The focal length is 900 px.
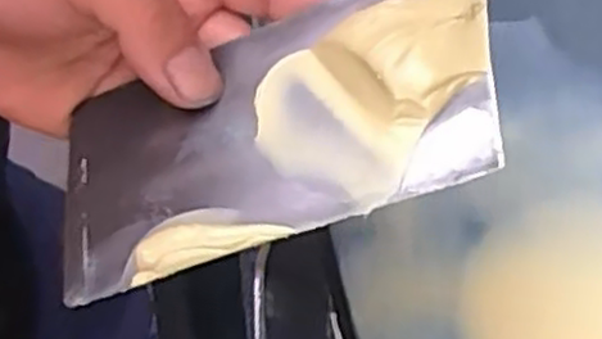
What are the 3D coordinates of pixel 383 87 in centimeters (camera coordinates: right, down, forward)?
(2.2, -2.1, 23.6)

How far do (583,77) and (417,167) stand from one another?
11.1cm

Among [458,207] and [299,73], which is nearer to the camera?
[299,73]

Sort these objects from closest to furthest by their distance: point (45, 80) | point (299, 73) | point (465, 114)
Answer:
1. point (465, 114)
2. point (299, 73)
3. point (45, 80)

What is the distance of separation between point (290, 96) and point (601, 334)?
0.132 m

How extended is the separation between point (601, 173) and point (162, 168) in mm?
145

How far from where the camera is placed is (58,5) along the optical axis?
257mm

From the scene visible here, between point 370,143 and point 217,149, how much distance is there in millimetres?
47

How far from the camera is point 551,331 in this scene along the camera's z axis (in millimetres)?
307

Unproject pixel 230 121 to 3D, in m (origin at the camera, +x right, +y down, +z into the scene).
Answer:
(-0.021, -0.014, 0.263)

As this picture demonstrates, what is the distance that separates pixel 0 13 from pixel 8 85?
0.034m

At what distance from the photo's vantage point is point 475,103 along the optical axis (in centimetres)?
23.2

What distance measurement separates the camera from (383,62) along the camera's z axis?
0.235 metres

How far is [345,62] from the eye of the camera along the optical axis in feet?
0.811

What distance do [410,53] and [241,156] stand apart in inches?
2.21

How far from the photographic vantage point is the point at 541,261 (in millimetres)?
310

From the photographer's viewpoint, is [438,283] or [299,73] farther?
[438,283]

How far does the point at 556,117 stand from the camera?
12.26 inches

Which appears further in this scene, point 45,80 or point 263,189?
point 45,80

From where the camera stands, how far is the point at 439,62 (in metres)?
0.235

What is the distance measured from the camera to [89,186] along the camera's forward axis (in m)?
0.273

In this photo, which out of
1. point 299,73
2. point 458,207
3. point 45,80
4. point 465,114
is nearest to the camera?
point 465,114

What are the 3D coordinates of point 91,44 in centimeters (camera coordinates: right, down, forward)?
(-6.8, -4.1, 29.2)
